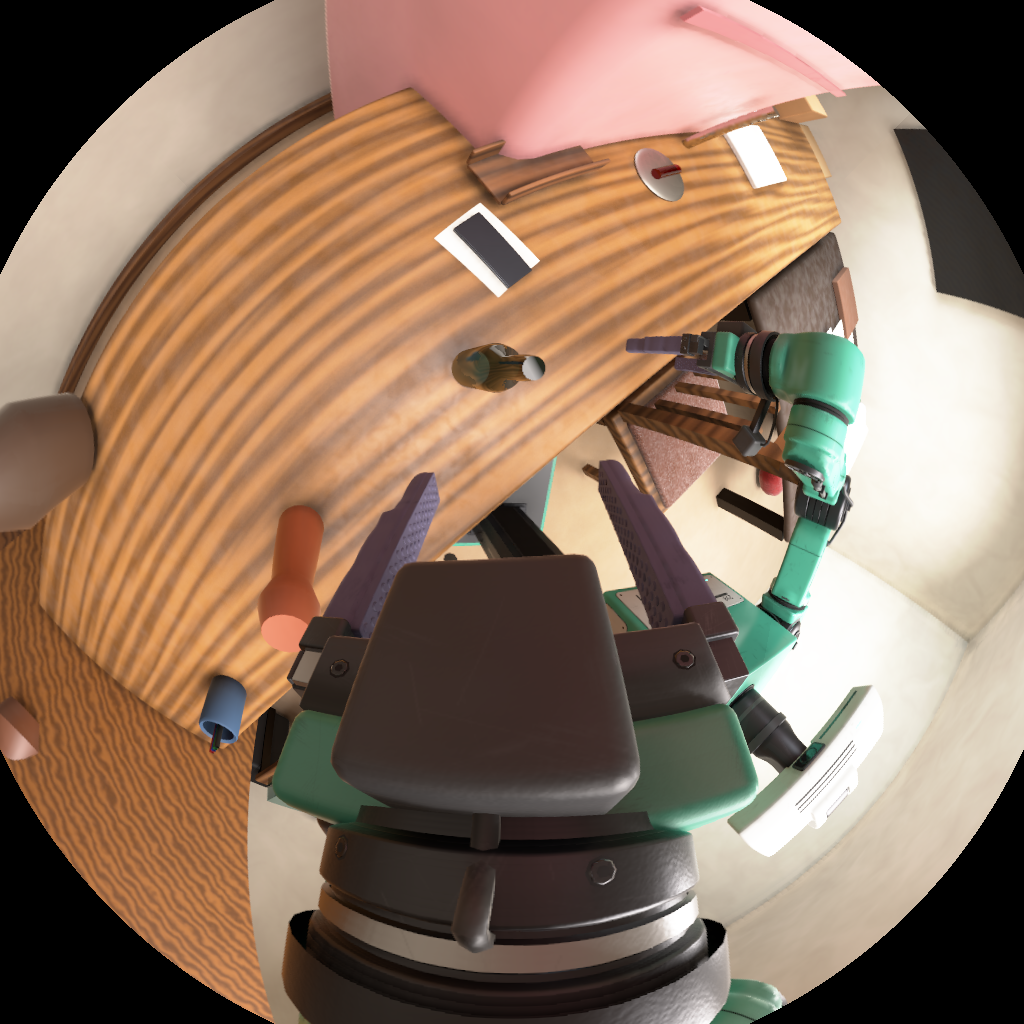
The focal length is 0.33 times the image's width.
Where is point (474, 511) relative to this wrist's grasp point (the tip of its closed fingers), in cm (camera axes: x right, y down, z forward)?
(-6.7, 1.5, 41.4)

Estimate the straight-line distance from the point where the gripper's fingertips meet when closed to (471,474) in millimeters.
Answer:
394

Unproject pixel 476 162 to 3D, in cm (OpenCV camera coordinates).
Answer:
(-5.3, -52.3, 31.4)

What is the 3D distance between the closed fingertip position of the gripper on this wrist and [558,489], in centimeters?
140.8

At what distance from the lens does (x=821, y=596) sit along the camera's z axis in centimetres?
257.7

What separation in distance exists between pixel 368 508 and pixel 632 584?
1.873m

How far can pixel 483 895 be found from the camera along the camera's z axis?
0.054 ft

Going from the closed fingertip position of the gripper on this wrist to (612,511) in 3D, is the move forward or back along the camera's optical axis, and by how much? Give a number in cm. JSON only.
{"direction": "back", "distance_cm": 2.8}

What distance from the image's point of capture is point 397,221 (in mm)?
349

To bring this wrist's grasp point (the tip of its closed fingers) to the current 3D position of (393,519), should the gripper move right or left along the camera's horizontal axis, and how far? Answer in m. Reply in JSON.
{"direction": "left", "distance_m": 0.049}

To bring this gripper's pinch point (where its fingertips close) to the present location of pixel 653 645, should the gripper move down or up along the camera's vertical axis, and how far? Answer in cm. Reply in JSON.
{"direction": "down", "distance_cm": 4.1}

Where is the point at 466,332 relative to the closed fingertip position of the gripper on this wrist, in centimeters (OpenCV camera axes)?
(-7.1, -25.3, 29.1)

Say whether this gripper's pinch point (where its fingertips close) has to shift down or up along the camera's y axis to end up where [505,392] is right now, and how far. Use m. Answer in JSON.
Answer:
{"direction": "up", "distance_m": 0.174}

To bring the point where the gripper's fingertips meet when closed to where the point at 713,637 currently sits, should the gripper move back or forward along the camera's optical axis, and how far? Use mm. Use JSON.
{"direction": "back", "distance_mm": 102}

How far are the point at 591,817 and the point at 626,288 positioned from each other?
2.242 feet

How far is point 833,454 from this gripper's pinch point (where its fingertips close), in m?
0.250

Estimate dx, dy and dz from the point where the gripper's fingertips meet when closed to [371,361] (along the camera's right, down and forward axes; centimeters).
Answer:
(-20.5, -20.1, 26.1)

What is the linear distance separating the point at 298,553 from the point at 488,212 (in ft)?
1.862

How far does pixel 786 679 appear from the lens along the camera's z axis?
2339 mm

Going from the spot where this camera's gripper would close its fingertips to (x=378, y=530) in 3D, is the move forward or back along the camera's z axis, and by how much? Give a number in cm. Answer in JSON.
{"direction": "back", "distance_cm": 4.7}
